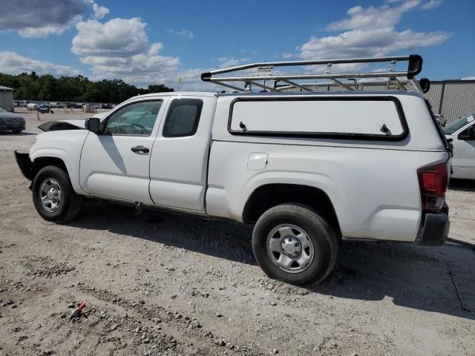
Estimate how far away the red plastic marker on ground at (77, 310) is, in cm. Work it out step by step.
Edge pixels: (69, 319), (86, 304)
True size ≈ 19.1 cm
Apparent size = √((86 - 69)² + (319 - 304)²) = 23 px
Focal length ≈ 370 px
Distance = focal length · true size / apparent size = 370 · 19.1 / 23 = 307.3 cm
